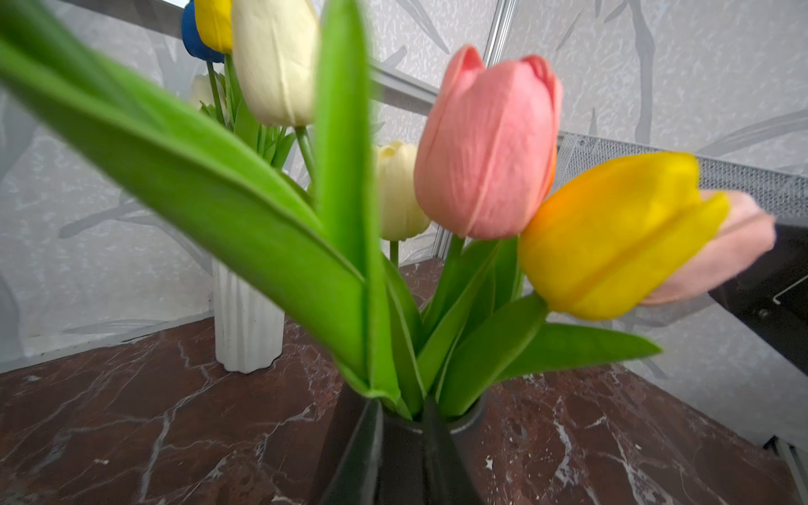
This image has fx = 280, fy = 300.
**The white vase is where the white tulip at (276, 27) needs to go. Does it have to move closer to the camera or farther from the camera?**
Farther.

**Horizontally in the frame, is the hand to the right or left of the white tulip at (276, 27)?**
Right.

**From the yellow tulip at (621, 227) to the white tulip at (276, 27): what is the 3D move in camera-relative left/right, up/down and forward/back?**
Left 0.088 m, up 0.062 m, forward 0.029 m.

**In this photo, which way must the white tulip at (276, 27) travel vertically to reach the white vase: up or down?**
Down.

